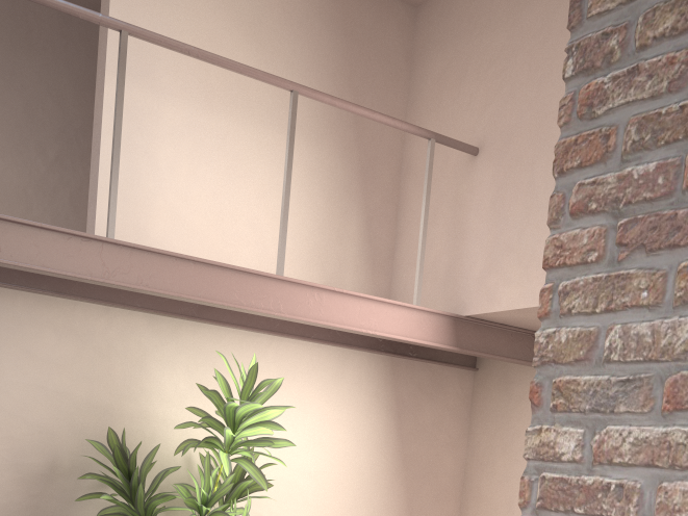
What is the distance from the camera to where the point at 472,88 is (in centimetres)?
606

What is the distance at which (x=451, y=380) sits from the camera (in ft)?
21.2

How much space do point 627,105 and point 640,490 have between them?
23.5 inches

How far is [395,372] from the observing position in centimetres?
623

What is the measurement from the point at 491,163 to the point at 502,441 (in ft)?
5.73

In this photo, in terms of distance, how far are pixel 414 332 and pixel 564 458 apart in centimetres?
402

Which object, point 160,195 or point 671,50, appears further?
point 160,195

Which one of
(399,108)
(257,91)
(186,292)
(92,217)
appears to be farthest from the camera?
(399,108)

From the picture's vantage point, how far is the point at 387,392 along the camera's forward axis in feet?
20.3

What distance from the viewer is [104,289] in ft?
17.5

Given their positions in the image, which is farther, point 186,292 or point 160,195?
point 160,195

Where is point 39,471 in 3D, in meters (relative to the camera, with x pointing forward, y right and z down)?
(5.01, -1.61, 1.10)

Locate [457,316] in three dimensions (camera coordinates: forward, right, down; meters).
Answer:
(5.63, 0.66, 0.33)

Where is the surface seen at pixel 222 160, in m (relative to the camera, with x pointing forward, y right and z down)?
(5.93, -0.69, -0.52)

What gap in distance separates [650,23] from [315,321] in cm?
371

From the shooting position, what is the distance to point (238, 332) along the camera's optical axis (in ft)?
18.7

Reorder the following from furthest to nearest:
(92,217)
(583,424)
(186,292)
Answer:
1. (92,217)
2. (186,292)
3. (583,424)

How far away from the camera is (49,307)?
519 cm

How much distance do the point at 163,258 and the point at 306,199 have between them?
5.13ft

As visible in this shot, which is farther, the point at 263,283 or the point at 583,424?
the point at 263,283

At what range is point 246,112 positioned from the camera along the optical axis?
19.9 ft

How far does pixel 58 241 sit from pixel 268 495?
1.98 meters

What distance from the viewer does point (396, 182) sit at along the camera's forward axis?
654 cm
